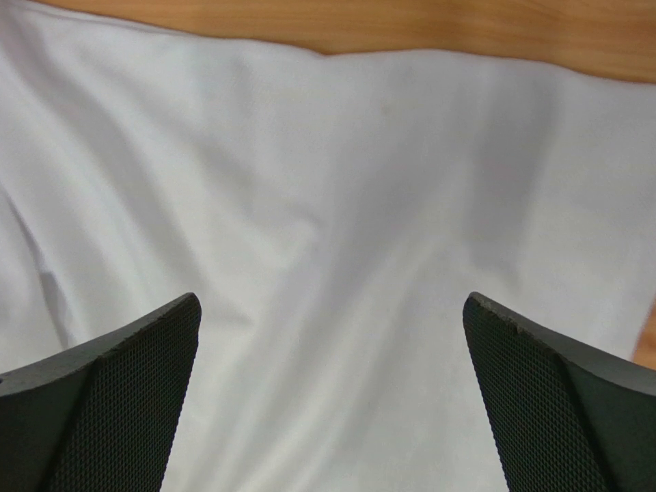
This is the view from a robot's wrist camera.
Farther one, point (360,422) or point (419,249)?
[A] point (360,422)
[B] point (419,249)
[A] point (360,422)

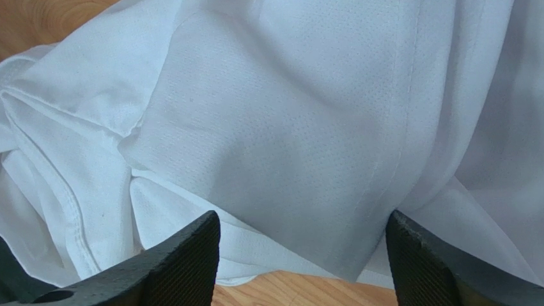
Farther one, point (149,257) or point (240,168)?
[A] point (240,168)
[B] point (149,257)
[A] point (240,168)

